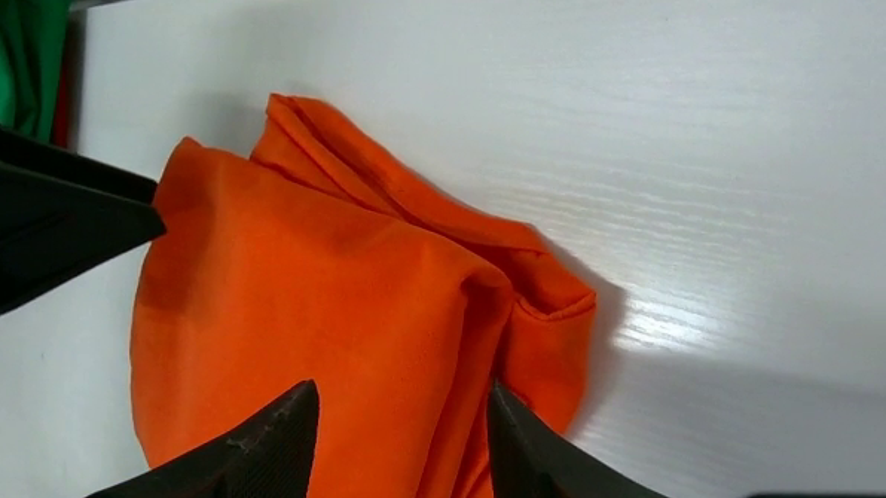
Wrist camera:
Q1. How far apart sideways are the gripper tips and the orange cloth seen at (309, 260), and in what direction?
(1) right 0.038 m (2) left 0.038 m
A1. 2

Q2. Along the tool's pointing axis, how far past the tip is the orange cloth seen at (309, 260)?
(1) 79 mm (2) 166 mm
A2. 1

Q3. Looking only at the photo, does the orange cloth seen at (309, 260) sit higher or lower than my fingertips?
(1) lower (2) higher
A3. 2

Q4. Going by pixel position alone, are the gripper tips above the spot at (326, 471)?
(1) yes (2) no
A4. 1

